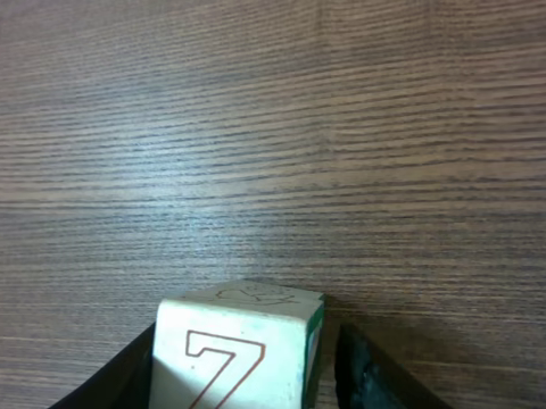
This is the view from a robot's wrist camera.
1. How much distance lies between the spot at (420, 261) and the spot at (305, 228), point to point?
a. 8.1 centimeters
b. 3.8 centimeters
b
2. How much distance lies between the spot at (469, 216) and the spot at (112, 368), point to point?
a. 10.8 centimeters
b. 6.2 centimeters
a
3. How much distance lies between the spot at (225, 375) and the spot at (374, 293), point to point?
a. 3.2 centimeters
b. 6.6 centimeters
b
